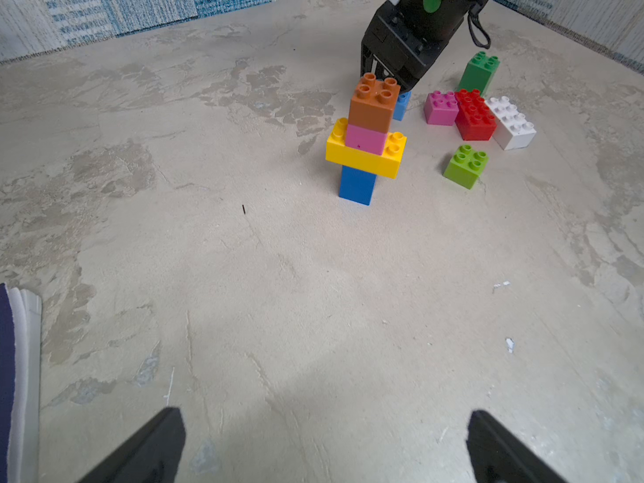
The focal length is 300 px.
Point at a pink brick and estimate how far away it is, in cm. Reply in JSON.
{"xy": [441, 107], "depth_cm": 34.5}
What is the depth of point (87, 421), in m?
0.183
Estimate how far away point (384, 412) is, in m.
0.194
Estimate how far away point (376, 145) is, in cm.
23.7
